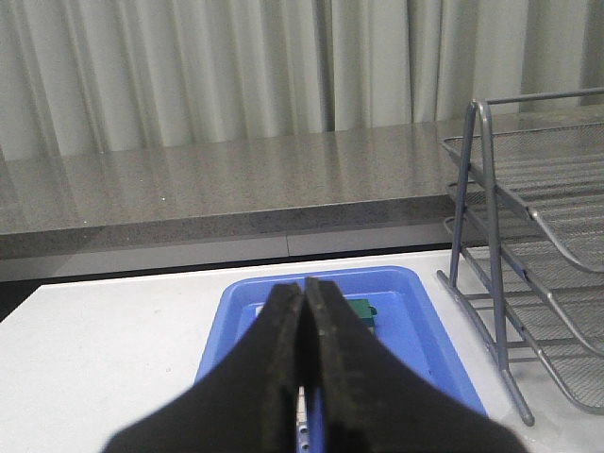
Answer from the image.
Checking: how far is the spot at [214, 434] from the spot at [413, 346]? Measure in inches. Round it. 20 in
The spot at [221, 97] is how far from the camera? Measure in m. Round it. 1.22 m
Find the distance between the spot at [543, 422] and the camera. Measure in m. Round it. 0.41 m
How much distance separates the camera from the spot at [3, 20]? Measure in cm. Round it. 121 cm
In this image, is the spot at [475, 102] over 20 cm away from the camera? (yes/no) Yes
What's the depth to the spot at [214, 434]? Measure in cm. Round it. 6 cm
